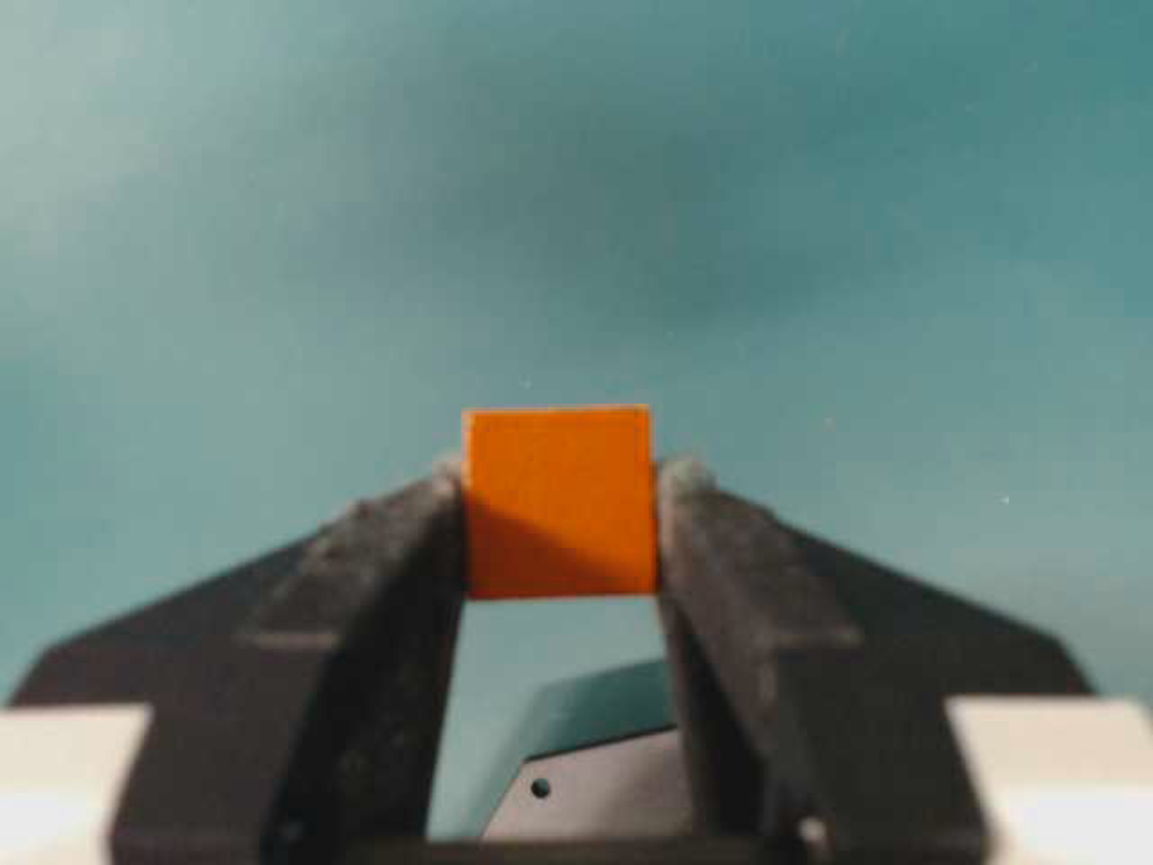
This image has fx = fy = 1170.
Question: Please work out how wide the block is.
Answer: ~2.3cm

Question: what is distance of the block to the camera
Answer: ~14.6cm

